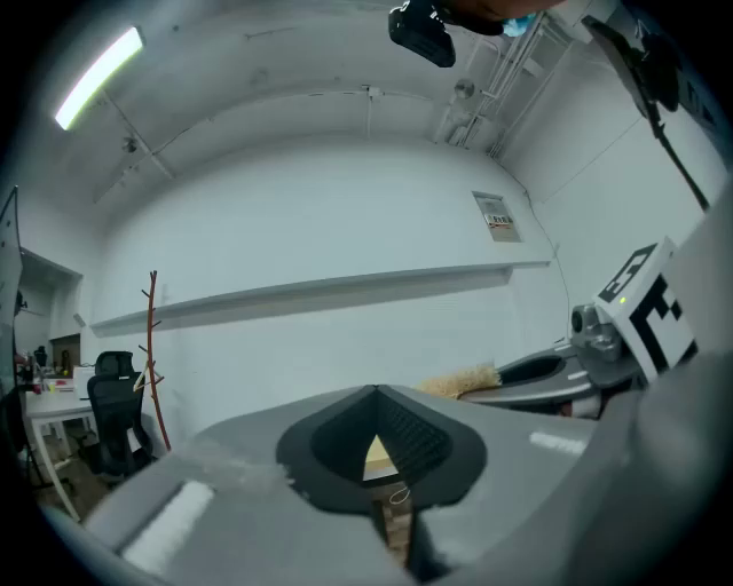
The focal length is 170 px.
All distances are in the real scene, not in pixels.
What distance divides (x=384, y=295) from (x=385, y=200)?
682mm

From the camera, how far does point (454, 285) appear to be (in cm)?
121.0

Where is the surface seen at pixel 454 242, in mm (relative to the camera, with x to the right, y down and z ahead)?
(594, -371, 1118)

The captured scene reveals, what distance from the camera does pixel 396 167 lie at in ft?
4.12

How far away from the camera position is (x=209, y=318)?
0.97 meters

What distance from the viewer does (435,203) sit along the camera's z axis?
119.3cm

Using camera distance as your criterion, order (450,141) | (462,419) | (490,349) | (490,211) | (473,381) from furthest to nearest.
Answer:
(450,141), (490,211), (490,349), (473,381), (462,419)

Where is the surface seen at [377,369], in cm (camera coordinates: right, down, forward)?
(4.8, 46.3, 102.2)

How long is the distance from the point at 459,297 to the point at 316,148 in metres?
1.77

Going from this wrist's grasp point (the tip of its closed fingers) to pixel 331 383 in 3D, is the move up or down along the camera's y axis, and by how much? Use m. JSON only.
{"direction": "down", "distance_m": 0.493}

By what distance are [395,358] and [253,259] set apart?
1092mm

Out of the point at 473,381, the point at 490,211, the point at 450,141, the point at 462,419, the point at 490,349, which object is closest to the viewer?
the point at 462,419

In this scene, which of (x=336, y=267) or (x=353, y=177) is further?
(x=353, y=177)

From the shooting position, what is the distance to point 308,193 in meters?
1.10

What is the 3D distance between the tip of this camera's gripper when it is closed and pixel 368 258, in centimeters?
95.0

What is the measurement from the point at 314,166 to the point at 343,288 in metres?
1.05

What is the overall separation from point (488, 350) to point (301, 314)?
4.462 ft

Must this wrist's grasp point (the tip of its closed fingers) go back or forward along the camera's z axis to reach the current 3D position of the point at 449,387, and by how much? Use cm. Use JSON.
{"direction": "forward", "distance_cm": 2.3}

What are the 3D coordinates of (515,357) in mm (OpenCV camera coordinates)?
(1202, 519, 1124)

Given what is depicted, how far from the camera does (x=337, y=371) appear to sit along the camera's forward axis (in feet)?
3.27

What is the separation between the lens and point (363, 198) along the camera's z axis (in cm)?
113.1

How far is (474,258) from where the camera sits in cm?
110.5

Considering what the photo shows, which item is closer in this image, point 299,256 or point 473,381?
point 473,381

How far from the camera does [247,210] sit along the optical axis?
1.03 m

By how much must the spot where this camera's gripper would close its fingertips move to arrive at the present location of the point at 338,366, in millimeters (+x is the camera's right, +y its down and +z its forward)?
(-199, 390, 894)

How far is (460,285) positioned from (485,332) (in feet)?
1.32
